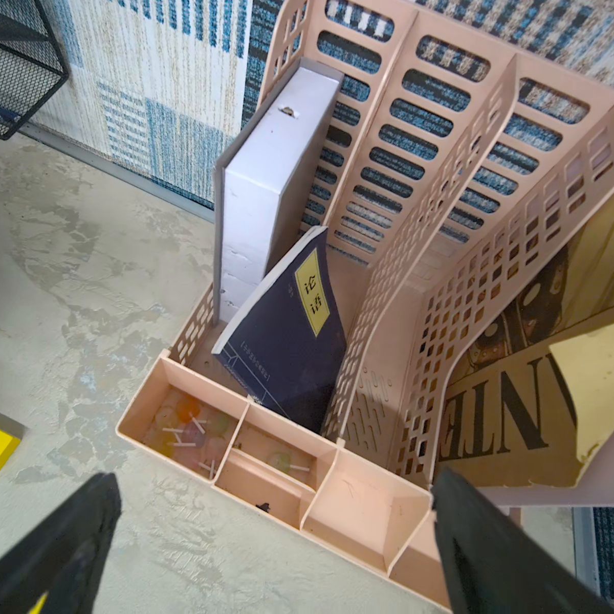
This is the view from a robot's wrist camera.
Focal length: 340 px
Q: Given the gripper's current pointing direction, how far ahead of the fingertips is the peach file organiser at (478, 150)?
(a) 0.318 m
(b) 0.214 m
A: (b)
Q: For alignment with the peach file organiser, how much vertical motion in the tool frame does the gripper need?
(a) 0.070 m up
(b) 0.070 m down
A: (a)
Q: State the lateral offset of the peach file organiser with respect to the gripper tips.
(a) 0.146 m to the left
(b) 0.146 m to the right
A: (b)
